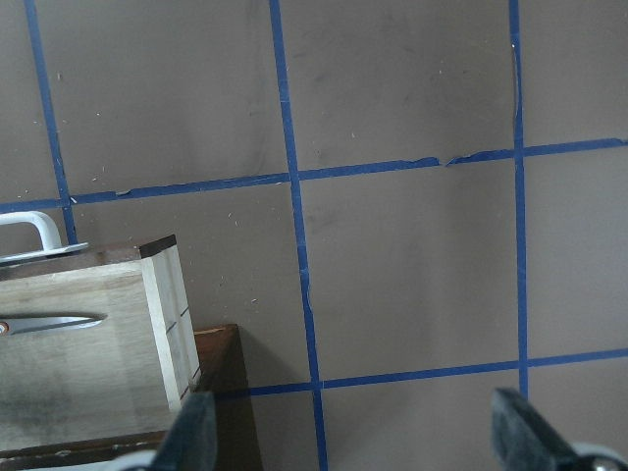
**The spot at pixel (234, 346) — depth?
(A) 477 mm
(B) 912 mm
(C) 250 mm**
A

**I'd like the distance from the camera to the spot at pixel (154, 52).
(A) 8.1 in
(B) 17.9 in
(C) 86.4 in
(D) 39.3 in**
B

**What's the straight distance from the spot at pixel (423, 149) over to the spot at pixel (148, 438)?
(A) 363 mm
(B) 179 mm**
A

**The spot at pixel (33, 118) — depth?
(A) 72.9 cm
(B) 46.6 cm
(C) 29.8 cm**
B

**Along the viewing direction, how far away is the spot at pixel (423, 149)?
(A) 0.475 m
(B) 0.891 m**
A

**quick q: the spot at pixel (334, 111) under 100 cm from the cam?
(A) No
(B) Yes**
B

